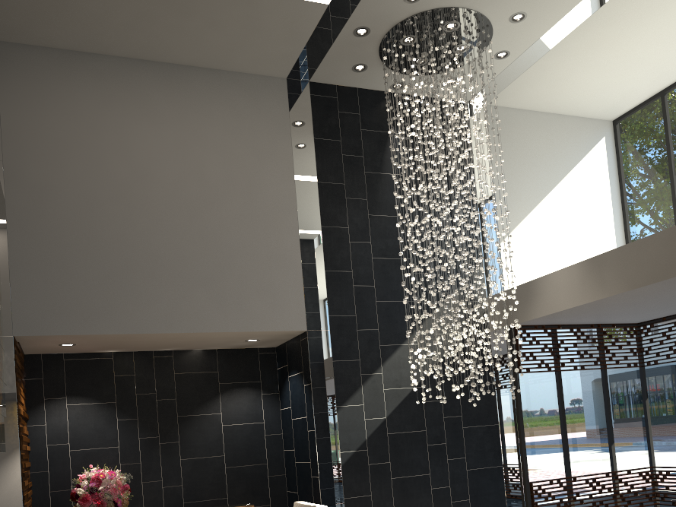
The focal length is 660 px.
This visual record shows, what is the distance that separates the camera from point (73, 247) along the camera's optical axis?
23.5ft

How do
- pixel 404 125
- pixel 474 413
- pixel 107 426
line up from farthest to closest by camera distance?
pixel 404 125 > pixel 474 413 > pixel 107 426

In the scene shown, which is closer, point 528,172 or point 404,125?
point 404,125

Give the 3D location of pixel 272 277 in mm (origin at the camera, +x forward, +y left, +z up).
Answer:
(7922, 778, -284)

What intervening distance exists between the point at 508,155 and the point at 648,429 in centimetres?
448

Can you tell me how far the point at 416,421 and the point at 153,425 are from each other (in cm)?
337

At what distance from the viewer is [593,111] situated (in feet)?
34.1

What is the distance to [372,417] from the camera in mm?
7896

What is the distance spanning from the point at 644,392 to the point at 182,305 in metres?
6.83

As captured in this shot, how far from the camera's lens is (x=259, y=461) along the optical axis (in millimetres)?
8477

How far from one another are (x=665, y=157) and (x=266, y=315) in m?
6.15

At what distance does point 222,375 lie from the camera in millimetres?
8639

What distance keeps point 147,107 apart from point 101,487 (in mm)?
4313

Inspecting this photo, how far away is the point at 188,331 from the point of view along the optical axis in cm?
735

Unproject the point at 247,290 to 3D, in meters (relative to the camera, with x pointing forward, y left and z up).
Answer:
(7.76, 1.06, -0.43)

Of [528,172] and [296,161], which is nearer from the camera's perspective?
[296,161]

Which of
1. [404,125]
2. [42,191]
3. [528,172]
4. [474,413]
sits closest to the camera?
[42,191]

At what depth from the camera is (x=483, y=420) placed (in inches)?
334

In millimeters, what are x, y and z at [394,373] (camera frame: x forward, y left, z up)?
(8178, -713, -1495)

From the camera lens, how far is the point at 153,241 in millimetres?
7501

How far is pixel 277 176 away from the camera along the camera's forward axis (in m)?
8.32

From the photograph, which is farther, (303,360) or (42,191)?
(303,360)

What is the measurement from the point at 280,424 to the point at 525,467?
3.36 m
